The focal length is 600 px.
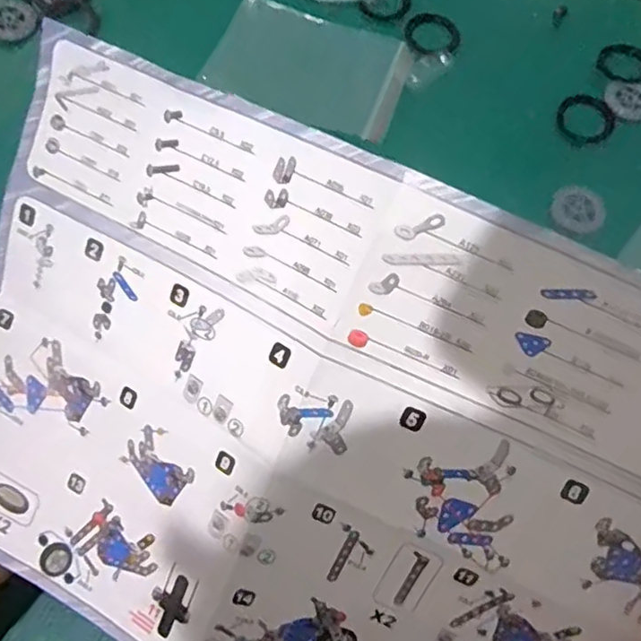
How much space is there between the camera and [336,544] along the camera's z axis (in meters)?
0.167

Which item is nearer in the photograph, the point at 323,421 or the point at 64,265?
the point at 323,421

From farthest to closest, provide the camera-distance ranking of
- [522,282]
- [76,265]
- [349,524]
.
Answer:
1. [76,265]
2. [349,524]
3. [522,282]

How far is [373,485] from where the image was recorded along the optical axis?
15.9 centimetres

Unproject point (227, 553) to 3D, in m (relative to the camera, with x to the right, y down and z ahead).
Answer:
(-0.027, 0.067, 0.171)

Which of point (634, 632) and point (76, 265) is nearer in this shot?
point (634, 632)

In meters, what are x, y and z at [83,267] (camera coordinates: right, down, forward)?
(-0.072, -0.016, 0.184)

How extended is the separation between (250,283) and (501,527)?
9.3 cm

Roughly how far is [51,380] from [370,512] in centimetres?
11.0

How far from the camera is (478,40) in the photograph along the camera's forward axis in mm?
416

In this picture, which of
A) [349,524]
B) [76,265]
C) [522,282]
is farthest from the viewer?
[76,265]

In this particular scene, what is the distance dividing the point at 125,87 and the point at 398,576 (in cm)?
15.8

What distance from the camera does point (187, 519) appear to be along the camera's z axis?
177 mm

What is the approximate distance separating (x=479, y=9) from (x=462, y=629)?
16.19 inches

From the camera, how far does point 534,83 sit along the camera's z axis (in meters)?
0.403

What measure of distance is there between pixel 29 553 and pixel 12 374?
0.060 m

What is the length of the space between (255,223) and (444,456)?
0.080 metres

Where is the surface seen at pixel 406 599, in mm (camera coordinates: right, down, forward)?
(25, 80, 169)

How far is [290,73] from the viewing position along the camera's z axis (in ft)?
1.318

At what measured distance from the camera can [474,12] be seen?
16.85 inches

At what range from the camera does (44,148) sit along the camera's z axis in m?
0.183

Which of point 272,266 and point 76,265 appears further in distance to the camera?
point 76,265

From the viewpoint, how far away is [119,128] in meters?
0.174
